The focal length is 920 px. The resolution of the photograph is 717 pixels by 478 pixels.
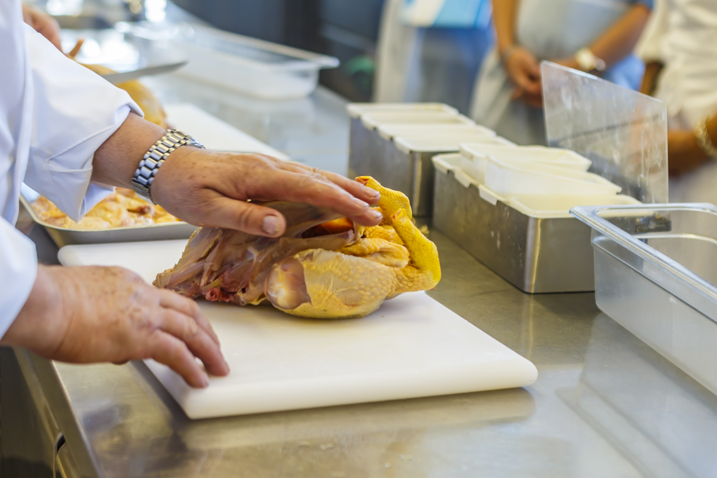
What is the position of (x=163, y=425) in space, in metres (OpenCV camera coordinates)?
(-0.17, 0.17, 0.81)

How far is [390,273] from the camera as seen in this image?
102cm

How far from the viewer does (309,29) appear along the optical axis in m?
5.72

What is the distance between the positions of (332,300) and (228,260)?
0.13 meters

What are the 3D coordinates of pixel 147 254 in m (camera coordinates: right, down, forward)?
(-0.28, 0.02, 1.20)

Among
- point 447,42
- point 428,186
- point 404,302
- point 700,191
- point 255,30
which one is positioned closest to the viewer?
point 404,302

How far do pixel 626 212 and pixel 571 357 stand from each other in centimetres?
20

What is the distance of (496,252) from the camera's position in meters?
1.28

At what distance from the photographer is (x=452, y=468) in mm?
781

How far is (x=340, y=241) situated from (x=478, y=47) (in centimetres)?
254

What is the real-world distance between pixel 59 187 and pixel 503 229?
579 mm

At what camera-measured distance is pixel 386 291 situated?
1.02 m

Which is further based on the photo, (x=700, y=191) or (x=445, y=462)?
(x=700, y=191)

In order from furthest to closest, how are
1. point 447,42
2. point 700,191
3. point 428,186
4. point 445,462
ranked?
point 447,42, point 700,191, point 428,186, point 445,462

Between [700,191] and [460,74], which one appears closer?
[700,191]

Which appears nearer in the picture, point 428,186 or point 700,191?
point 428,186

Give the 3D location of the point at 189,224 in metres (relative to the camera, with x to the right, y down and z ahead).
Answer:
(-0.22, -0.02, 1.20)

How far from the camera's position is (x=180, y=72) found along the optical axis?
2676 millimetres

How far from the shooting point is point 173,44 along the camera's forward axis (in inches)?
106

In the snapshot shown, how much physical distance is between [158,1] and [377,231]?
297 centimetres

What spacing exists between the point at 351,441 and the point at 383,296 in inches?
9.3

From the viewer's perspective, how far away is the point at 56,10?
358 centimetres

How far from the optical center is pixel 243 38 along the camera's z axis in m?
2.99
